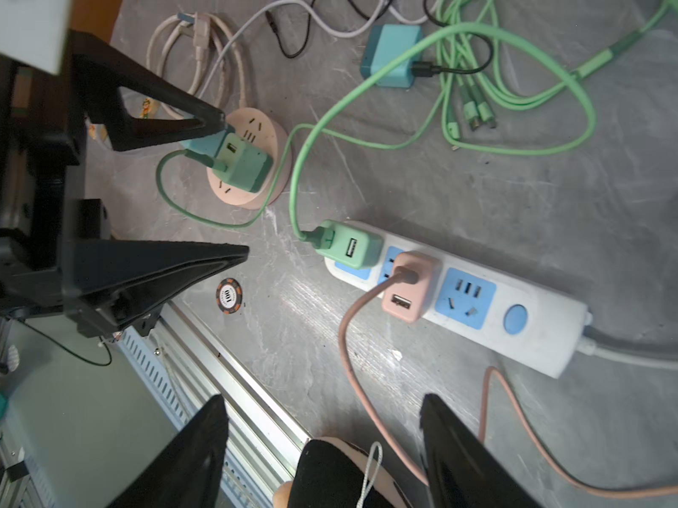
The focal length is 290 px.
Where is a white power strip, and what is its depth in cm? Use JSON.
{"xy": [515, 316], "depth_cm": 19.7}
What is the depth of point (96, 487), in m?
0.456
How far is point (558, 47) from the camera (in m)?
0.216
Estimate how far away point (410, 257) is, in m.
0.184
